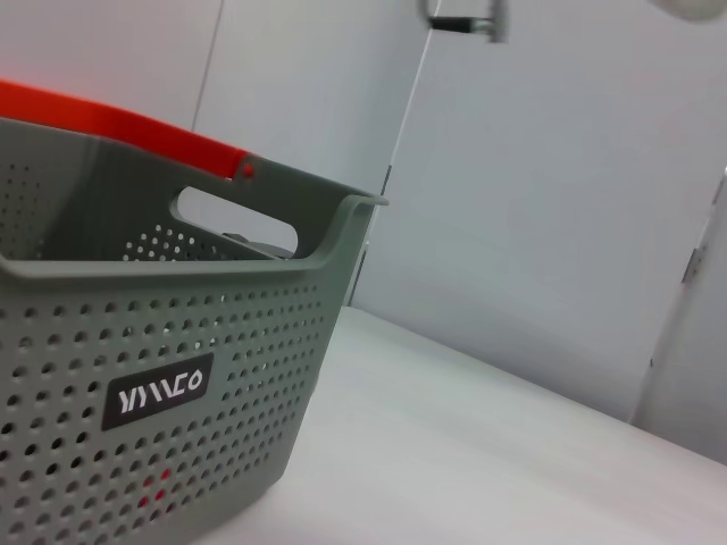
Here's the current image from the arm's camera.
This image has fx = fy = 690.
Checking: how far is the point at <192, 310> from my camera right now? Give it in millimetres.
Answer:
That's 284 mm.
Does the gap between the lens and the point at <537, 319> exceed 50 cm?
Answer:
Yes
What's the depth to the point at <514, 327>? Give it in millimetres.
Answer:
It's 907 mm away.
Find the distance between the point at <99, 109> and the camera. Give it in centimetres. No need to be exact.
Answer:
51 cm or so.
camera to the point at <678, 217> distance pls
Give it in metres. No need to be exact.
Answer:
0.83 m, roughly.
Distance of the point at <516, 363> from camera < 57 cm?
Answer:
No
